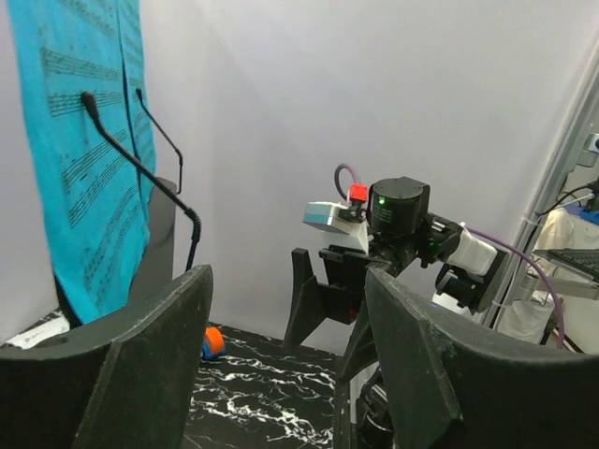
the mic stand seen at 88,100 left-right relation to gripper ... left
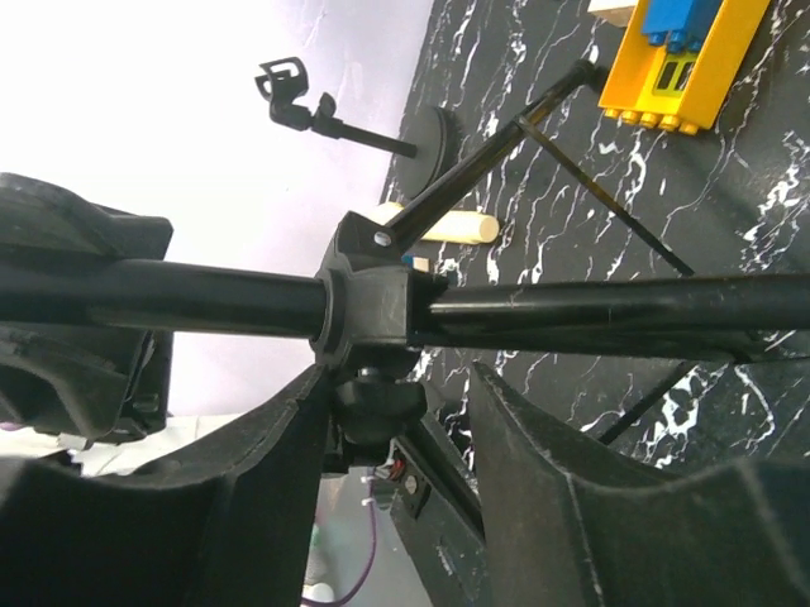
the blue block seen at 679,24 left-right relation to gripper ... right
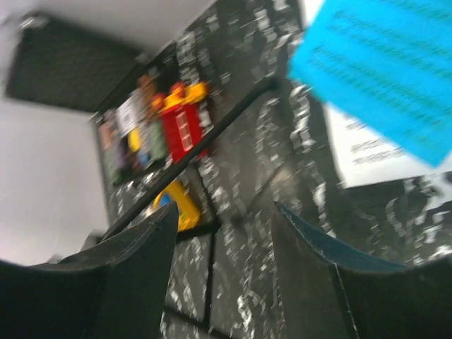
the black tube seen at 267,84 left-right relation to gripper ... right
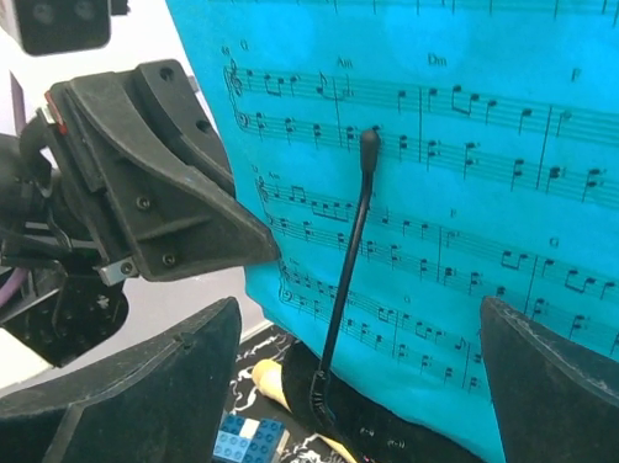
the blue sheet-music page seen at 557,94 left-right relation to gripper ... right
